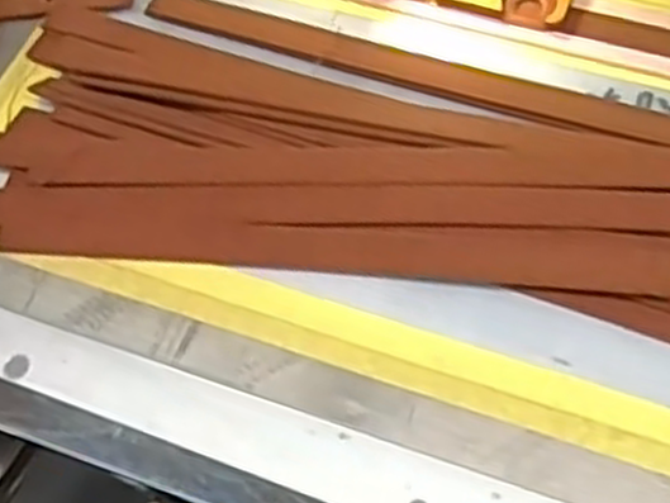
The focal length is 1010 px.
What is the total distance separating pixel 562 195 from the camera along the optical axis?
37.9cm

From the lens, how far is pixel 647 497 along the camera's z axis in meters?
0.337

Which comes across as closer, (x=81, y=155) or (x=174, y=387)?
(x=174, y=387)

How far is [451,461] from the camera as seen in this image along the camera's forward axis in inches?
13.83

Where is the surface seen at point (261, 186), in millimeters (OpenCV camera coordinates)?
(-29, -26, 404)

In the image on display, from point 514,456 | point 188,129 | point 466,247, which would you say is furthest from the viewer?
point 188,129

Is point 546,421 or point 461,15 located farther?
point 461,15

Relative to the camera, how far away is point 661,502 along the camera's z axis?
1.103 ft

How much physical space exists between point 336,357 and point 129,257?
0.314ft

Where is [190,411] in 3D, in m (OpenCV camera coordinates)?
(-0.051, 0.057, 0.370)

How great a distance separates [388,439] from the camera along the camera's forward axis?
35.8cm

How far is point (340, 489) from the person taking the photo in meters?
0.352

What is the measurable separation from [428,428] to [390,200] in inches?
3.56

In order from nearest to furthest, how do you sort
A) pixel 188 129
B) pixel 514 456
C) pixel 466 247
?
pixel 514 456, pixel 466 247, pixel 188 129

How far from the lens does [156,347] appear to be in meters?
0.384

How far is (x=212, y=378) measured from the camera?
1.231 ft

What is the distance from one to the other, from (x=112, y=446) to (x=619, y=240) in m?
0.198

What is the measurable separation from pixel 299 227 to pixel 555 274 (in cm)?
10.1

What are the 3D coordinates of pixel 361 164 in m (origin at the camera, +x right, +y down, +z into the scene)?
(0.011, -0.035, 0.400)

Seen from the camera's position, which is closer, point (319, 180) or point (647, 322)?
point (647, 322)

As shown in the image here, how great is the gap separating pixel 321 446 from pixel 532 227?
11.2cm

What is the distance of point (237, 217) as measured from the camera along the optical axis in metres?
0.403

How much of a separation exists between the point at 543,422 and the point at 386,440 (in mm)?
55
